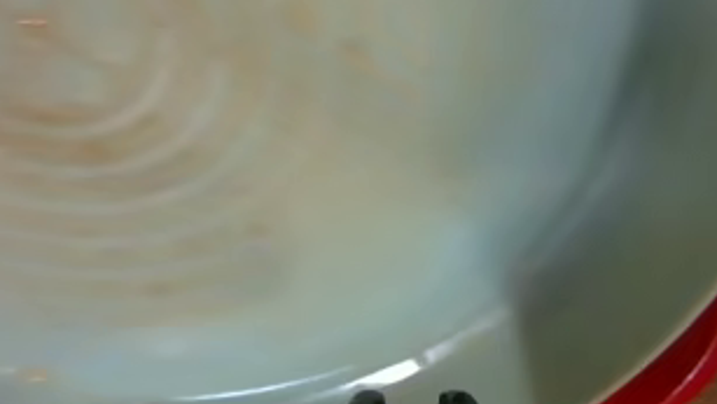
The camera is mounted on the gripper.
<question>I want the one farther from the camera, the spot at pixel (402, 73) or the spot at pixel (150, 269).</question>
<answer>The spot at pixel (150, 269)</answer>
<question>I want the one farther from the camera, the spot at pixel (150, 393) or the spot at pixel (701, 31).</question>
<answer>The spot at pixel (150, 393)</answer>
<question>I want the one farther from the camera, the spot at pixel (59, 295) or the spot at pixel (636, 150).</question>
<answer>The spot at pixel (59, 295)</answer>
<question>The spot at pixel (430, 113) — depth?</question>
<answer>10.3 centimetres</answer>
